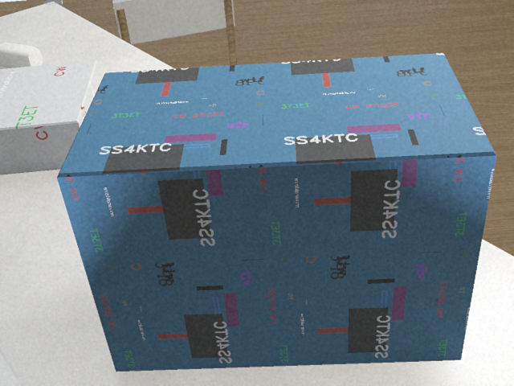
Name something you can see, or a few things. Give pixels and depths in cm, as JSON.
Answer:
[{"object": "box", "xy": [281, 212], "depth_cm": 18.5}]

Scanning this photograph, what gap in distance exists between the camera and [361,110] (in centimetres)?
19.6

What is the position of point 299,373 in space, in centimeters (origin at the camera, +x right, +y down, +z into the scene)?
(1.5, 6.2, 22.3)

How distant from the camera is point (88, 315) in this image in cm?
25.2

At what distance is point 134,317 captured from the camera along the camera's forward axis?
21.2 centimetres

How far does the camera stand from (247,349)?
220 mm

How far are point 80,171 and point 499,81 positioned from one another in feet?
11.435

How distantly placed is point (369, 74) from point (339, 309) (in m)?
0.077

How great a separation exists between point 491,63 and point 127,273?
3.662m

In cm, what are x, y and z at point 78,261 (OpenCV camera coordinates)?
(-7.6, 2.9, 27.8)

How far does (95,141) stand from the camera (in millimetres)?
192

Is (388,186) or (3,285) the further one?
(3,285)

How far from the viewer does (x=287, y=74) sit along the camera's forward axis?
0.219m

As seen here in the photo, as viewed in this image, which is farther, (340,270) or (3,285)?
(3,285)

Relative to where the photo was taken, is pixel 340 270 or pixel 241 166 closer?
pixel 241 166

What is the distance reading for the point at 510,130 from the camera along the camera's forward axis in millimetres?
2976

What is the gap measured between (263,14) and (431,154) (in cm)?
435.3

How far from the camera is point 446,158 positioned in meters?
0.174
